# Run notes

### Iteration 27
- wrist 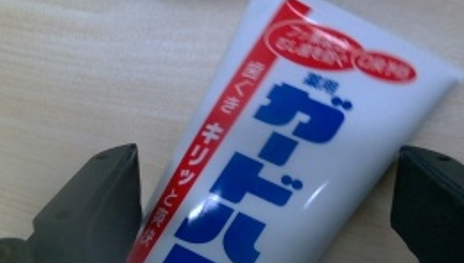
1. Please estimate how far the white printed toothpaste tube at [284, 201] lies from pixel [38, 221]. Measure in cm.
5.5 centimeters
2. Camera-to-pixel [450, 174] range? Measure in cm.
7.7 centimeters
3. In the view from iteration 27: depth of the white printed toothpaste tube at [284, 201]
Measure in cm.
9.5 centimeters
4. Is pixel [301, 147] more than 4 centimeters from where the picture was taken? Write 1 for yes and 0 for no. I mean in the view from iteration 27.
1

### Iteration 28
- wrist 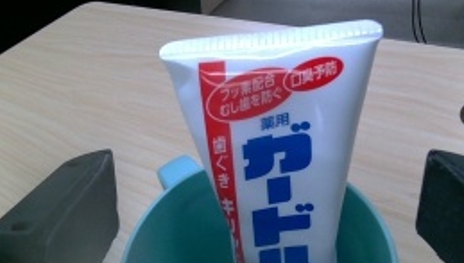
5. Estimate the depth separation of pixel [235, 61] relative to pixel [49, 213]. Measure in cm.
2.1 centimeters
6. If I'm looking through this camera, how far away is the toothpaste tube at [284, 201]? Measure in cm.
10.4 centimeters
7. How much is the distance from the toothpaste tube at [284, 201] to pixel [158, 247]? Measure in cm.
6.3 centimeters
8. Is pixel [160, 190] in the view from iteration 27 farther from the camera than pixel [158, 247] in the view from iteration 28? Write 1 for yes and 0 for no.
0

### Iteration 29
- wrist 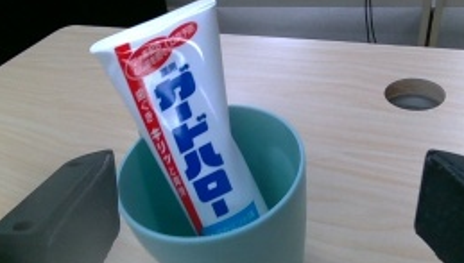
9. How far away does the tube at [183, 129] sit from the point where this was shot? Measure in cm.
17.9 centimeters
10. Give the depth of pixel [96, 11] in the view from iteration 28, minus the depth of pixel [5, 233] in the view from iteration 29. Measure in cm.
49.5 centimeters
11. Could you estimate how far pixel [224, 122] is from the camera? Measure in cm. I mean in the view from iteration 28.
9.6 centimeters
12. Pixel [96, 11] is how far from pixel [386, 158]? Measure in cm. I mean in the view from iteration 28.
45.6 centimeters
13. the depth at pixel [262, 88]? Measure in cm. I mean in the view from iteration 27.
10.0 centimeters
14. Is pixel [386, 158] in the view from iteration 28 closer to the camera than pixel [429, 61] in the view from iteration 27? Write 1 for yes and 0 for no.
0
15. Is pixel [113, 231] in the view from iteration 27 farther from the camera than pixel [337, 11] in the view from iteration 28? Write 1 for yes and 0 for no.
0
